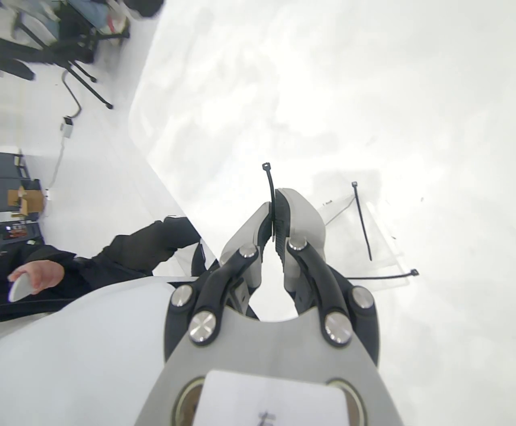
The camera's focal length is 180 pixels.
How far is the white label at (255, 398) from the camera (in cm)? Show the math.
True size: about 3.6 cm
Endpoints: (200, 398), (344, 398)
Apparent size = 344 - 200 = 144 px
Distance from the camera = focal length * true size / apparent size = 180 * 3.6 / 144 = 4.5 cm
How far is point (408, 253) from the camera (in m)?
0.182
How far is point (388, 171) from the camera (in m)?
0.186
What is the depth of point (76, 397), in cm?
18.2
